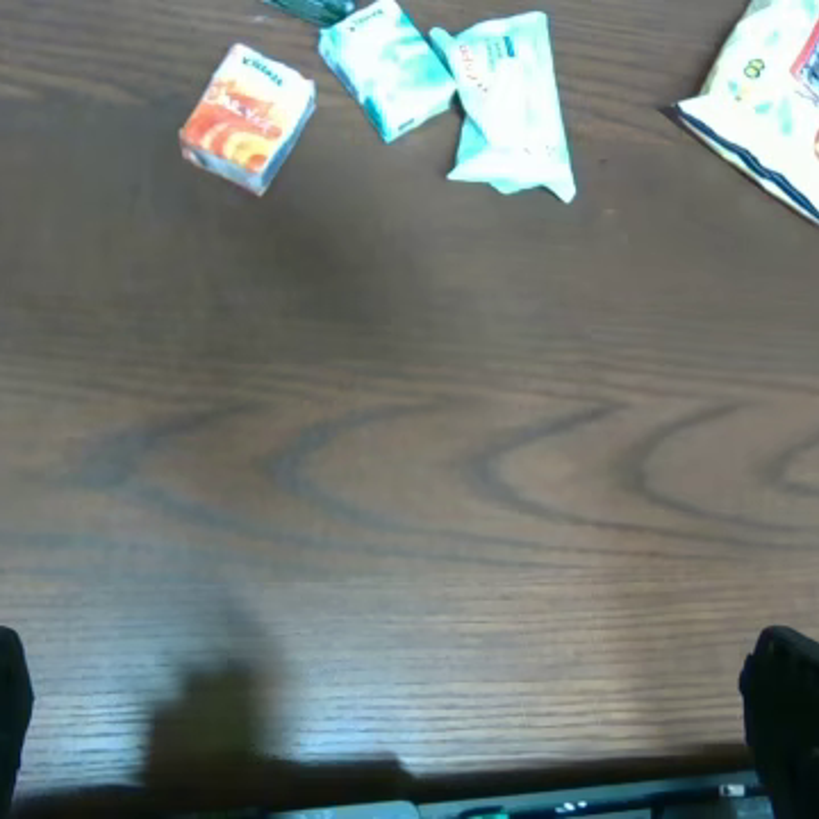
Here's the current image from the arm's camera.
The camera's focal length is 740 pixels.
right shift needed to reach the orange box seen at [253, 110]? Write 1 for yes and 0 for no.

0

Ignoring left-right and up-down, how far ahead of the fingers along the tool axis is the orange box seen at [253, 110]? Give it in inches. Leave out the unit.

14.9

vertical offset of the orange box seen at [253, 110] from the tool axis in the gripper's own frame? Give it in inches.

1.6 up

